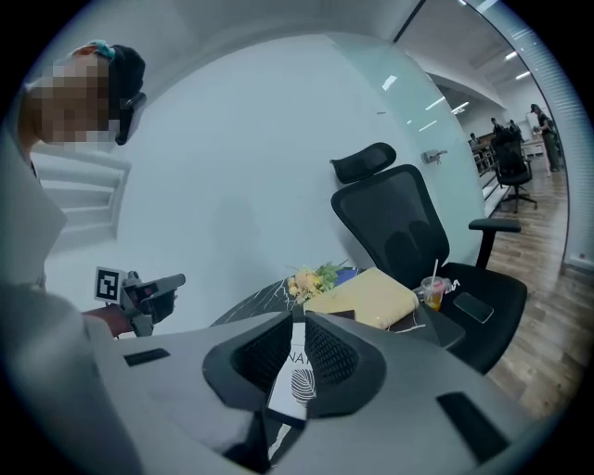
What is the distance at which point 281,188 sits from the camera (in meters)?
0.712

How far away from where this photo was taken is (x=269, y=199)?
71.7 cm

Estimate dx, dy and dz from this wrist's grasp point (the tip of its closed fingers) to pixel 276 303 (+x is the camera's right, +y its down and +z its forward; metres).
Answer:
(-0.076, 0.188, 0.399)

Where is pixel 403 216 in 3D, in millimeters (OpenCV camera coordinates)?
(475, -109, 543)

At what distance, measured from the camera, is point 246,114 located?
0.636 m

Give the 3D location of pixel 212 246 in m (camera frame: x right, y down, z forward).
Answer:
(-0.496, 0.033, 0.736)

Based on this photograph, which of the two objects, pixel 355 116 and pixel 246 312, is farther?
pixel 355 116

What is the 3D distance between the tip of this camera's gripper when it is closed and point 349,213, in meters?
0.530

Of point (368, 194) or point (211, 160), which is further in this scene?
point (211, 160)

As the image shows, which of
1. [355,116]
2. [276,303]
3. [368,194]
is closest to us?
[276,303]

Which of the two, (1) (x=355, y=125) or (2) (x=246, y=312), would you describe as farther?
(1) (x=355, y=125)

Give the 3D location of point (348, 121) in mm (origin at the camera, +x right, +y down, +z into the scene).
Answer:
(303, -713, 667)

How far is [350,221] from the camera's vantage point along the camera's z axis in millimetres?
557

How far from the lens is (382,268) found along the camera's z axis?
1.743 feet

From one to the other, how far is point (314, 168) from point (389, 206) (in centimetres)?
42.6

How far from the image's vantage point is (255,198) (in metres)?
0.712

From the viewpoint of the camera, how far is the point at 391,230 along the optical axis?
0.542 meters

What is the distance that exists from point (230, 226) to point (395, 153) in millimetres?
955

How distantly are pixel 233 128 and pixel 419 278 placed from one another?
1.254 m

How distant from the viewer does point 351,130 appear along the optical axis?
0.676 metres

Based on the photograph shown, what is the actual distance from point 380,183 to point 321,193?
30.2cm

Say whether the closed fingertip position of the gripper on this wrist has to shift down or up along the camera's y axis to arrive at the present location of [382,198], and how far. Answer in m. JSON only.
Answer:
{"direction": "up", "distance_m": 0.240}

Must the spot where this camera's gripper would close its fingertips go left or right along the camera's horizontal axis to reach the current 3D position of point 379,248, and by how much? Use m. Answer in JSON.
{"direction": "right", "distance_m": 0.345}

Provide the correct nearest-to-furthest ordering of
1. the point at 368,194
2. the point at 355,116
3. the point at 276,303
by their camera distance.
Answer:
the point at 276,303, the point at 368,194, the point at 355,116

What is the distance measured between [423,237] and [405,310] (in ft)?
1.723

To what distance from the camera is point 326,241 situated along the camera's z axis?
0.762 metres

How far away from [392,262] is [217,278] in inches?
36.48
